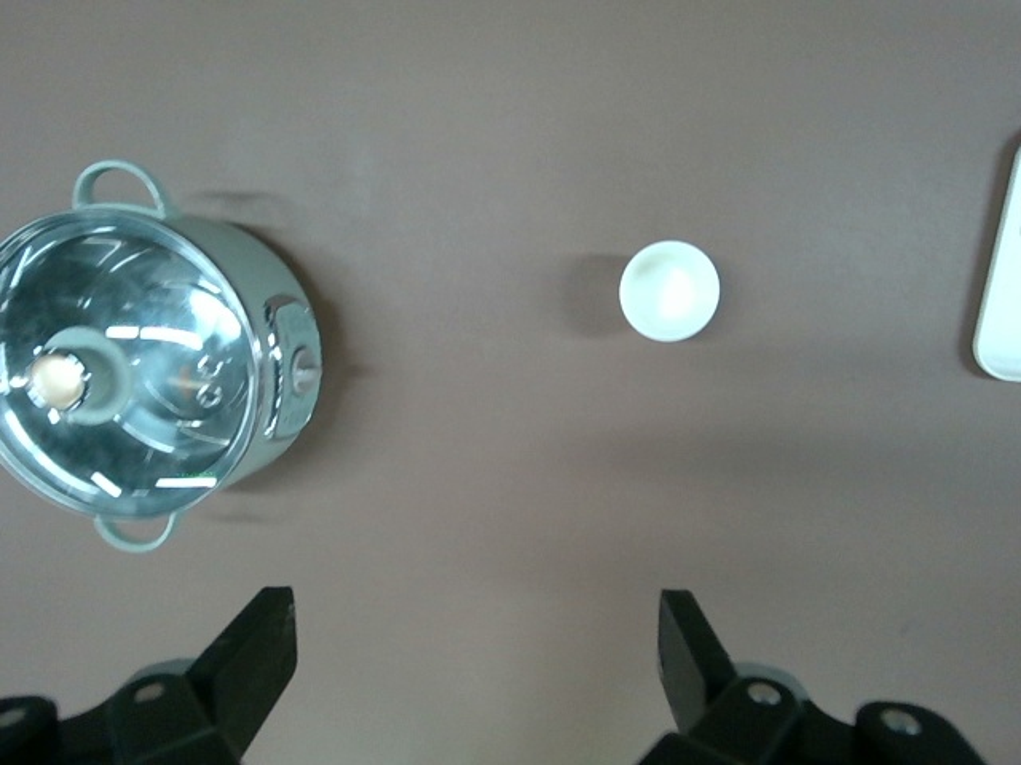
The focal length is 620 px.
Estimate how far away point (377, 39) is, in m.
0.545
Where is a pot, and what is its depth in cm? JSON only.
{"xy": [161, 354], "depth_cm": 51.5}
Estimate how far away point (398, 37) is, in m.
0.543
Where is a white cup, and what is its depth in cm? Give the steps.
Pixel: (672, 279)
Edge pixels: (669, 241), (669, 341)
Apparent size = 341 - 241 = 100 px
Actual size ≈ 7.9 cm
Depth = focal length * actual size / apparent size = 620 * 7.9 / 100 = 49.0 cm
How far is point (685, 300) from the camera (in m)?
0.493
